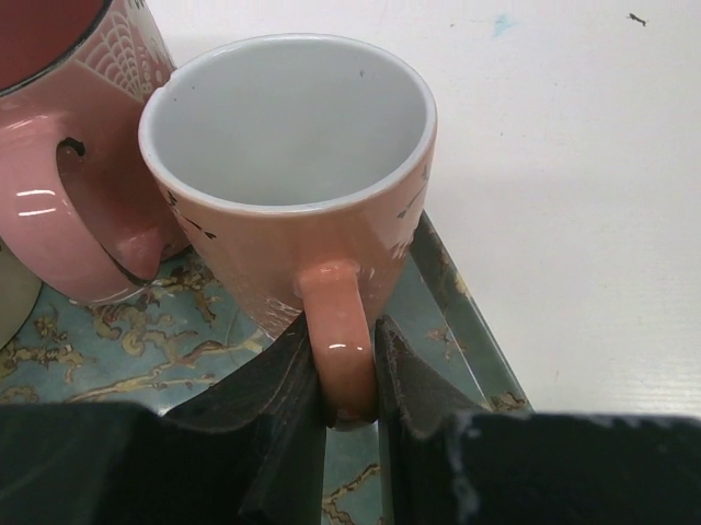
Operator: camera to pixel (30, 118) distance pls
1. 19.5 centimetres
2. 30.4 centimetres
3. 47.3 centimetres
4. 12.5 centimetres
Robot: 4
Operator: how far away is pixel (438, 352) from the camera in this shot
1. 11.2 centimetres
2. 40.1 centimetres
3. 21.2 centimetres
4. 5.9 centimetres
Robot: 3
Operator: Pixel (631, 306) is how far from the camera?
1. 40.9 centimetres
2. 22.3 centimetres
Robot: 2
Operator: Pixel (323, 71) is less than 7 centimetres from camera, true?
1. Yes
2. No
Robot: 2
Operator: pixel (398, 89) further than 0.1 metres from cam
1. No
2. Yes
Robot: 2
